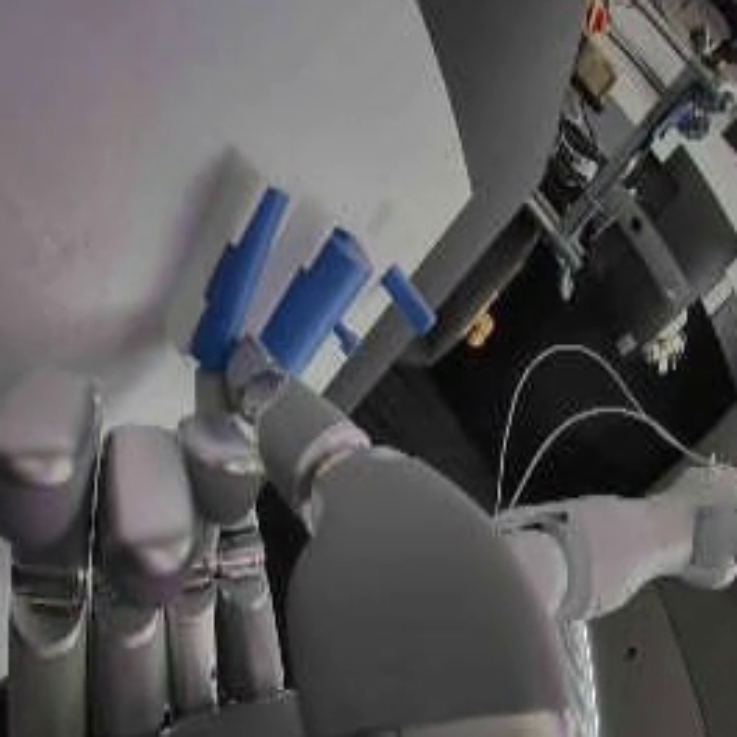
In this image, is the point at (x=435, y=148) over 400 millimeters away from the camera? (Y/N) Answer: N
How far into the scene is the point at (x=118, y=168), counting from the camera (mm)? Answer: I'd say 70 millimeters.
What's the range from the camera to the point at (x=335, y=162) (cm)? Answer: Estimated at 13.9 centimeters.
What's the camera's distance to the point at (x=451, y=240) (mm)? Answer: About 414 millimeters.
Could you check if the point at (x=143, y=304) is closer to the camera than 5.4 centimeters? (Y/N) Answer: N
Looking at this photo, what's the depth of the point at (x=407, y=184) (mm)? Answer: That's 205 millimeters.
